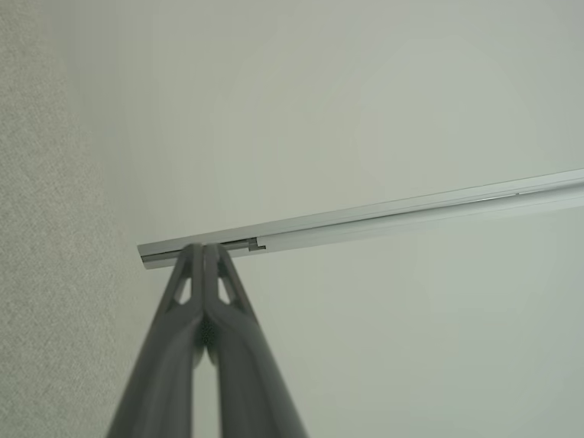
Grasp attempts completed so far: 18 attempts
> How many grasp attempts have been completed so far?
18 attempts
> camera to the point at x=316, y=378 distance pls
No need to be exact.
924 millimeters
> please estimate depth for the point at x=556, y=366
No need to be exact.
934 millimeters
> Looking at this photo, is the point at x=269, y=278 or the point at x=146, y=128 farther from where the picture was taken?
the point at x=269, y=278
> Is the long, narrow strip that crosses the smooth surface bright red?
No, the strip is not red; it is a silvery grey.
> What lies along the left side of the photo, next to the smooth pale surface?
A speckled, light grey textured surface lies next to the smooth pale surface.
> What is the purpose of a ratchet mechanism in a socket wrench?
It allows the handle to turn the fastener in one direction while swinging back freely in the other.
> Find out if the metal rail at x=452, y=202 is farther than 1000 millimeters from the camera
no
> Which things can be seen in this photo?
The photo shows a grey two-fingered gripper, a long metallic rail, smooth pale panels and a speckled light grey surface.
